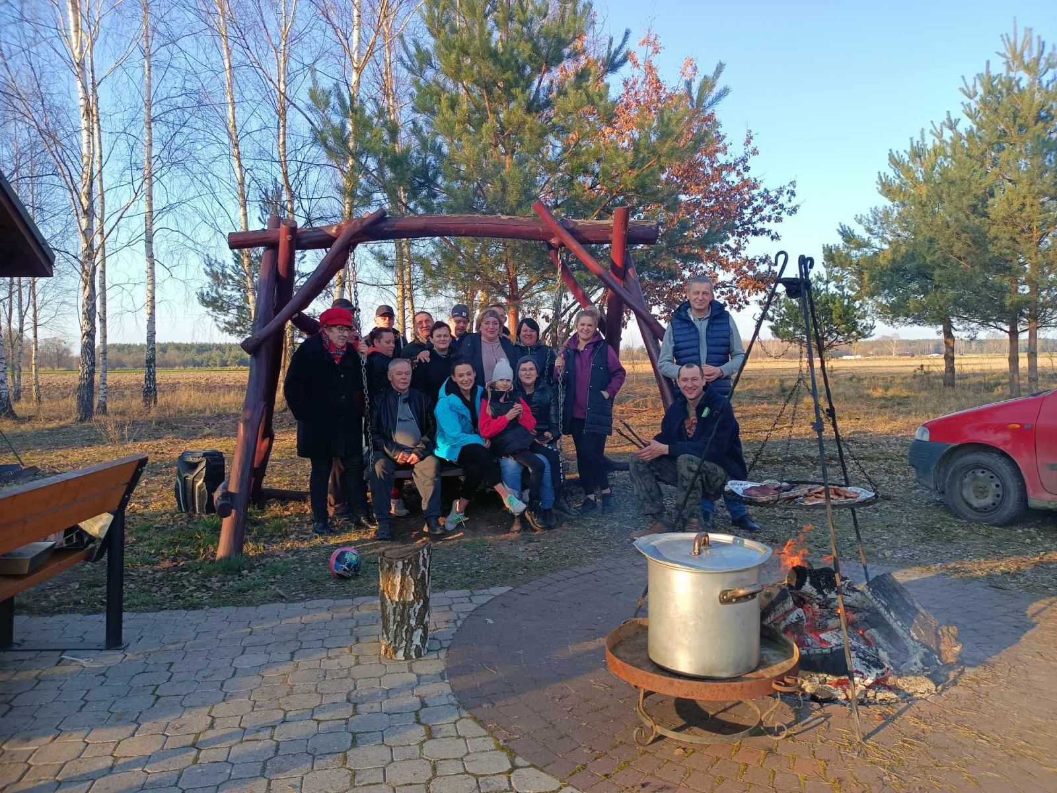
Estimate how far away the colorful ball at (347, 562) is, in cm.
559.0
